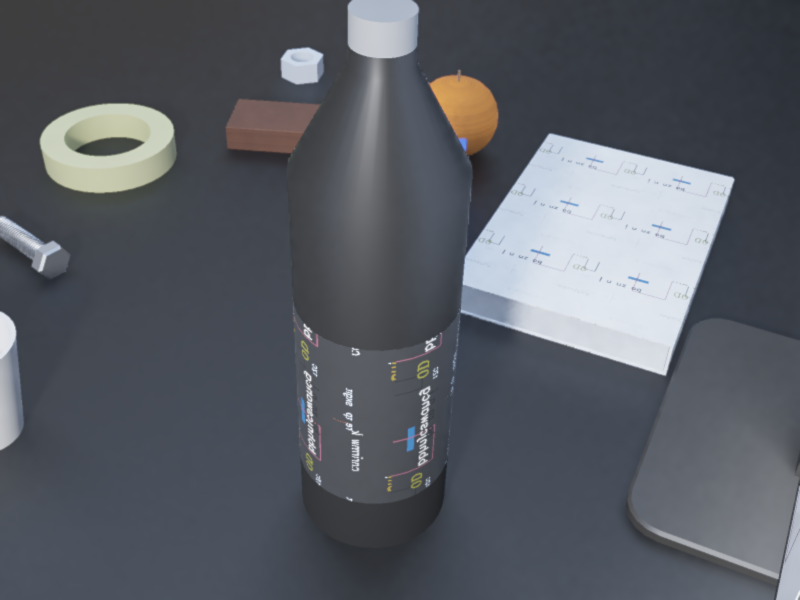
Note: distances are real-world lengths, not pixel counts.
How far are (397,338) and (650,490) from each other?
0.224 meters

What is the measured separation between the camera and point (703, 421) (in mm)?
662

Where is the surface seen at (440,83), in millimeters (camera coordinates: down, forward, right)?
(-194, 901, 36)

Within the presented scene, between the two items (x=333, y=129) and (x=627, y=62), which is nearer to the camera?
(x=333, y=129)

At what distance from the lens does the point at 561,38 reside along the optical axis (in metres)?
1.145

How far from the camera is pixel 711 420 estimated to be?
0.663m

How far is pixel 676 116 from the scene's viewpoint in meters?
1.009

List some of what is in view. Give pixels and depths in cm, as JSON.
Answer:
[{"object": "book", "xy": [597, 251], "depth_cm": 77.9}, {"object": "box", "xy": [268, 125], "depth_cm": 92.3}]

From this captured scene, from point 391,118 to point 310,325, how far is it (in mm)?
120

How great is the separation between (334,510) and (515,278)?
0.830 ft

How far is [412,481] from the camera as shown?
0.560 m

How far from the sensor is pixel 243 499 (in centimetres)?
61.3

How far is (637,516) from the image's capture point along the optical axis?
0.600 meters

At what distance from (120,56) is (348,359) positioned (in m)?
0.704

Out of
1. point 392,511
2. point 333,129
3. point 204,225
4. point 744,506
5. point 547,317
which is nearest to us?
point 333,129

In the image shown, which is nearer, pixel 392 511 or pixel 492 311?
pixel 392 511

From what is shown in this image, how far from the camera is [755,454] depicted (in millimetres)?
641

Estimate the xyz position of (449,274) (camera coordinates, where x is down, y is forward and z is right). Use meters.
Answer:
(-0.012, 0.482, 0.024)
